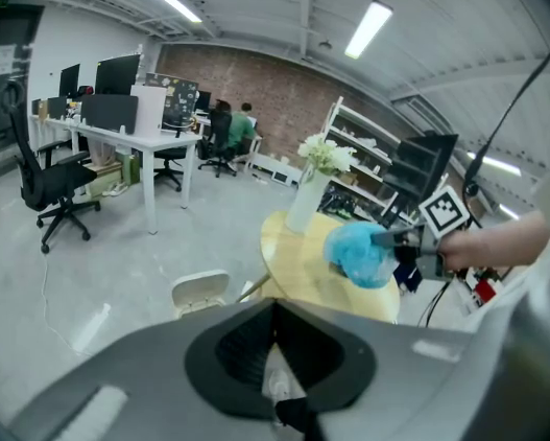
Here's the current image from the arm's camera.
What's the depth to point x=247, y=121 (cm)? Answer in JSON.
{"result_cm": 242.3}
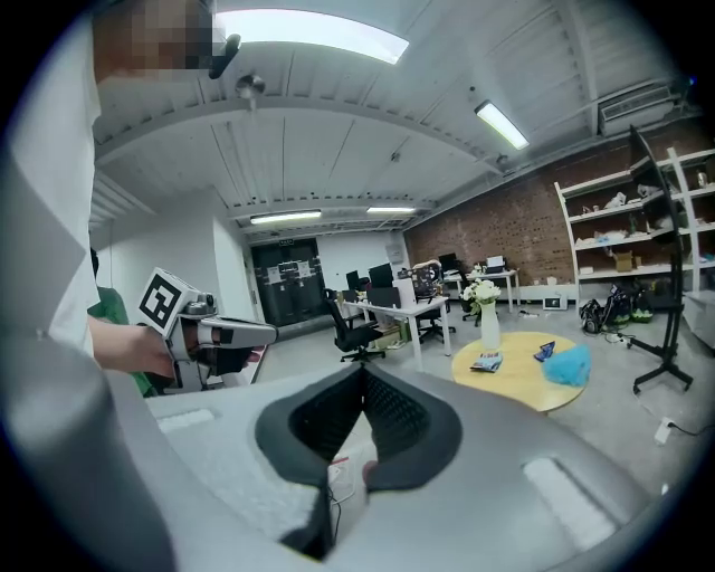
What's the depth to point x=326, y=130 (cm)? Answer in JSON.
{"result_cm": 149.6}
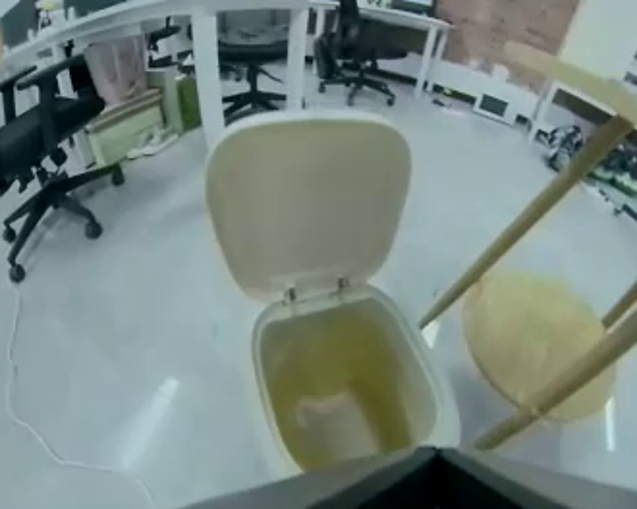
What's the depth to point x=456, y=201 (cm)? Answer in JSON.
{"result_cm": 130.5}
